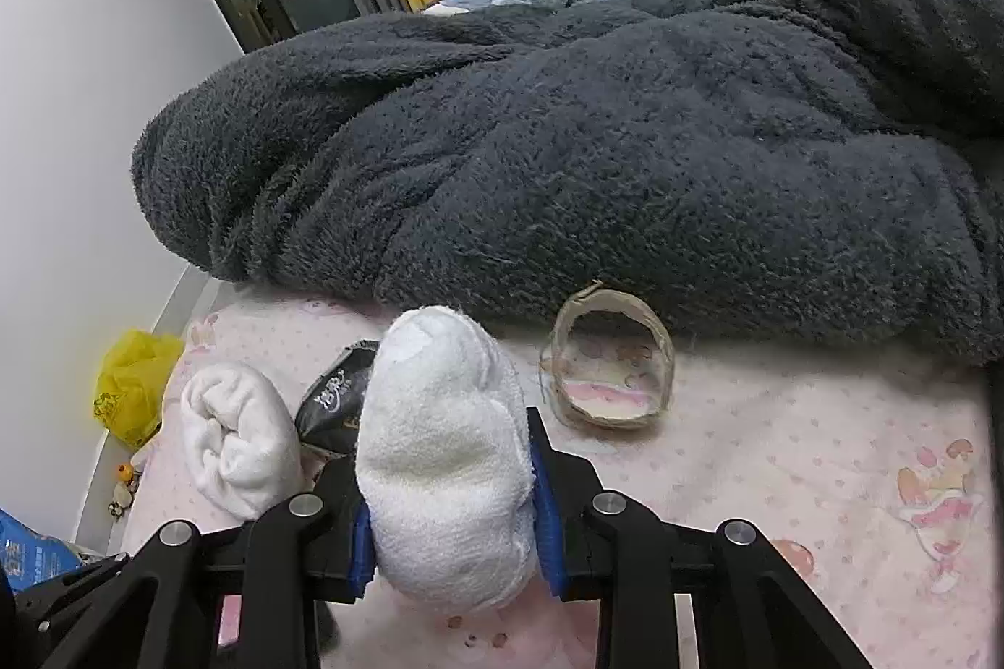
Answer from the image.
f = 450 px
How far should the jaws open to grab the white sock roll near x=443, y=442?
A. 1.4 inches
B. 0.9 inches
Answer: A.
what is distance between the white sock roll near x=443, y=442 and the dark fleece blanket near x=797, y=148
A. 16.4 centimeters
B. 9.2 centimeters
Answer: A.
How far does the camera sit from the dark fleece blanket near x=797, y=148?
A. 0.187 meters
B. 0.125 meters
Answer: B.
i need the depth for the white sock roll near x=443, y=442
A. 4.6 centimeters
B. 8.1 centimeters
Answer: B.
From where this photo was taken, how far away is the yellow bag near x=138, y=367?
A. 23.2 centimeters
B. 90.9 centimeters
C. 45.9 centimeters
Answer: B.
